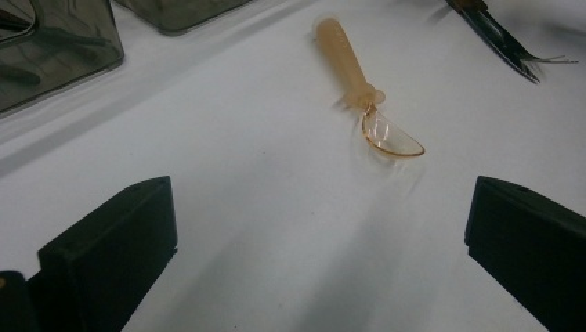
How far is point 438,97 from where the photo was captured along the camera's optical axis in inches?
8.25

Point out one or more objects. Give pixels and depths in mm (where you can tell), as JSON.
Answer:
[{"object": "clear bowl", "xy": [360, 90]}, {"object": "metal fork", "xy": [506, 42], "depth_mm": 267}]

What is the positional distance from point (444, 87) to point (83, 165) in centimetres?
22.8

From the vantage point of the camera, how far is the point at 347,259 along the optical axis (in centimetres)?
13.0

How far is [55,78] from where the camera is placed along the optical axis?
0.485ft

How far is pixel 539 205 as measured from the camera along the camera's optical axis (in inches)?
2.62

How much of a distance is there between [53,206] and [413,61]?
241 millimetres

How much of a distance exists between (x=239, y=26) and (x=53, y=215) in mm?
164

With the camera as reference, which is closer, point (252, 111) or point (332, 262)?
point (332, 262)

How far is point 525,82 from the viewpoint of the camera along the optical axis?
9.54 inches

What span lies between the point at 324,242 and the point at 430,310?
51 millimetres

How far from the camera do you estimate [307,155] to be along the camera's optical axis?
15.9cm

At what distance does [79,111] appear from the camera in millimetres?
149

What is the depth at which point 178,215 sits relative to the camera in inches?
5.04

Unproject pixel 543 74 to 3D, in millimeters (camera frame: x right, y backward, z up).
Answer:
(215, -255, 79)

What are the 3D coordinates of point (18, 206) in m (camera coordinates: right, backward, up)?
(-0.109, -0.118, -0.016)

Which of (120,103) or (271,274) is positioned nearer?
(271,274)
